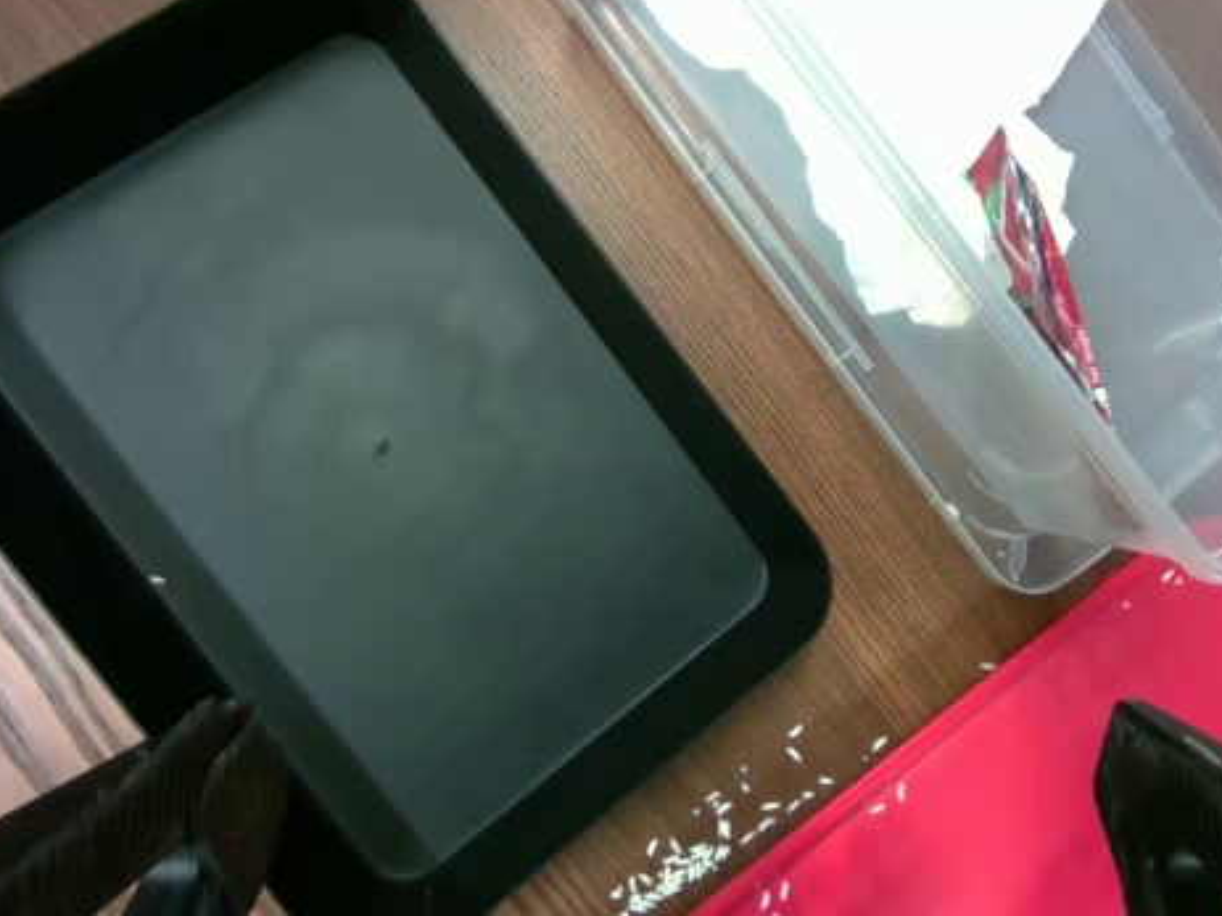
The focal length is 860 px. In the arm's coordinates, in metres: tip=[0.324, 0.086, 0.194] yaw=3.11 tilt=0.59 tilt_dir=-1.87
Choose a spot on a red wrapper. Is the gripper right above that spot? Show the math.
Red wrapper: at (1020, 225)
Where the gripper would land: (580, 602)
Gap right in the picture ≈ 0.138 m
Gap up in the picture ≈ 0.126 m
Picture right, in the arm's axes = (cos(yaw), sin(yaw)) = (cos(3.11), sin(3.11)) = (-1.000, 0.032)
Picture up, in the arm's axes = (-sin(yaw), cos(yaw)) = (-0.032, -1.000)
Move = gap right × picture right + gap up × picture up = 0.138 × (-1.000, 0.032) + 0.126 × (-0.032, -1.000) = (-0.142, -0.122) m
Target = tip + move = (0.324, 0.086) + (-0.142, -0.122) = (0.182, -0.036) m
Distance to move = √((-0.142)² + (-0.122)²) = 0.187 m
Lined up (within 0.02 m)? 0.187 ≥ 0.02, so no
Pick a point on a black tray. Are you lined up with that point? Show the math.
Black tray: at (328, 436)
Where the gripper would land: (580, 602)
Gap right in the picture ≈ -0.086 m
Gap up in the picture ≈ 0.054 m
Picture right, in the arm's axes = (cos(yaw), sin(yaw)) = (cos(3.11), sin(3.11)) = (-1.000, 0.032)
Picture up, in the arm's axes = (-sin(yaw), cos(yaw)) = (-0.032, -1.000)
Move = gap right × picture right + gap up × picture up = -0.086 × (-1.000, 0.032) + 0.054 × (-0.032, -1.000) = (0.084, -0.057) m
Target = tip + move = (0.324, 0.086) + (0.084, -0.057) = (0.408, 0.029) m
Distance to move = √(0.084² + (-0.057)²) = 0.102 m
Lined up (within 0.02 m)? 0.102 ≥ 0.02, so no
